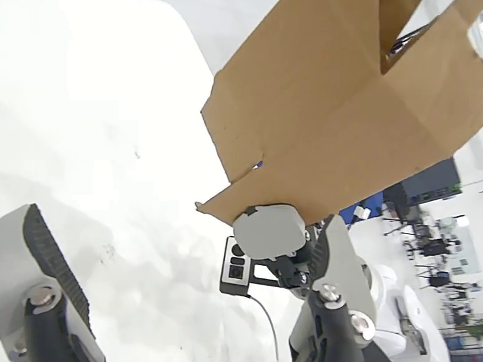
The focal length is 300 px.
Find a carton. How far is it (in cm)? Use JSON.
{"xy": [349, 87], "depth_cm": 14.4}
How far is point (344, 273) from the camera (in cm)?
10.0
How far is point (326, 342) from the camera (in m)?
0.079
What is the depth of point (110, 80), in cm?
37.3
